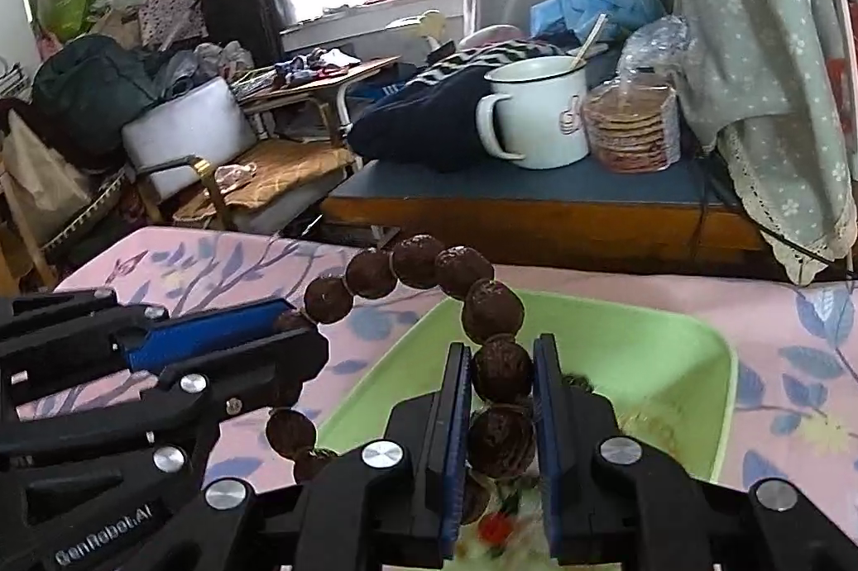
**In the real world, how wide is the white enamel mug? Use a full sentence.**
The real-world width of the white enamel mug is close to 90 millimeters.

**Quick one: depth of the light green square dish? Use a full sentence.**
The light green square dish sits 258 millimeters from the camera.

